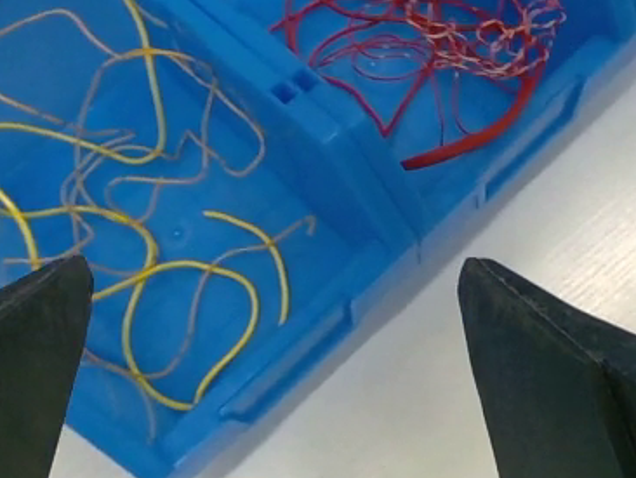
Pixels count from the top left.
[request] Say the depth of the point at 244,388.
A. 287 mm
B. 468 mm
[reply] A
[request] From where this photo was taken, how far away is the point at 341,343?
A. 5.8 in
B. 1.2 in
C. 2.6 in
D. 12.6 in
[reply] D
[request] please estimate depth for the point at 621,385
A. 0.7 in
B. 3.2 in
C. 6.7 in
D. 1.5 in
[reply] B
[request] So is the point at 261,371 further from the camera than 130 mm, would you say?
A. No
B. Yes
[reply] B
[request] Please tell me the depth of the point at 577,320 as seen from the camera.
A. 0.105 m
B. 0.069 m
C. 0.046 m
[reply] A
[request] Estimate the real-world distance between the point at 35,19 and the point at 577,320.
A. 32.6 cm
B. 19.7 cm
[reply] A
